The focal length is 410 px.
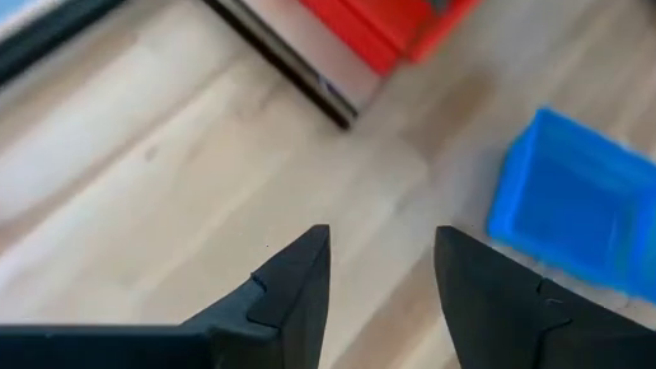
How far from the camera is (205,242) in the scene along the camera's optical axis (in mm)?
319

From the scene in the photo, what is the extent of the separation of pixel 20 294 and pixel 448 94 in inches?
14.49

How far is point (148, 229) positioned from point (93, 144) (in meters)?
0.08

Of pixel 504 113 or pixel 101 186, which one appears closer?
pixel 101 186

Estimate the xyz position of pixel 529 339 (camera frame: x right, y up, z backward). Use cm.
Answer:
(3.1, -2.4, -6.1)

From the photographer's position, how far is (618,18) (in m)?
0.43

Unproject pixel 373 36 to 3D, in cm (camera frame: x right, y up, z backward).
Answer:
(3.0, 9.8, -26.8)

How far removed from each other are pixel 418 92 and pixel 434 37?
11.4cm

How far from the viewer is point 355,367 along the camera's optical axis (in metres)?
0.32

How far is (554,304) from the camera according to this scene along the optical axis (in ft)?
0.21

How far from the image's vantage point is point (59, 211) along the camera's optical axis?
1.002 ft

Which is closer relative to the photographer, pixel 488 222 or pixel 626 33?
pixel 488 222

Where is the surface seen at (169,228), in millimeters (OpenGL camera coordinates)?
(-118, -33, -316)

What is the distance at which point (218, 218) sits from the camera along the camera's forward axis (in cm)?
32.3

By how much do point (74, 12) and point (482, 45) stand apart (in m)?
0.35

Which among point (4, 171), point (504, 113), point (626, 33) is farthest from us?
point (626, 33)

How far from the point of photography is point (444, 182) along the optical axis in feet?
1.18

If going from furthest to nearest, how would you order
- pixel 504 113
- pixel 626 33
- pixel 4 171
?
pixel 626 33 > pixel 504 113 > pixel 4 171

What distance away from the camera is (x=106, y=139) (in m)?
0.32

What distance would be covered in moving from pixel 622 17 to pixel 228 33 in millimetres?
425

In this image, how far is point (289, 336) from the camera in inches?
2.40

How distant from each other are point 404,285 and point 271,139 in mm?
162
